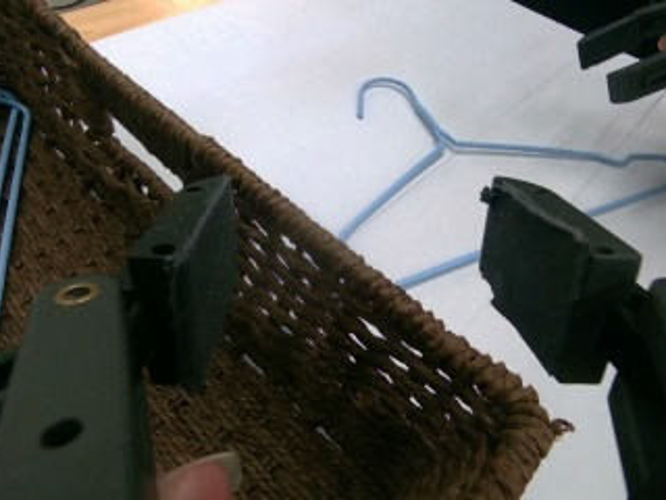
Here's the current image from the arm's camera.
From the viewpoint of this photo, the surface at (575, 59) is 49cm away.
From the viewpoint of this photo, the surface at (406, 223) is 31cm away.
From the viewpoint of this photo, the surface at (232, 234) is 11cm away.
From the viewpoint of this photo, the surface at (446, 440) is 14cm away.
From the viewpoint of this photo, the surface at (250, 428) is 21cm away.
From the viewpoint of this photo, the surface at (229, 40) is 42cm away.
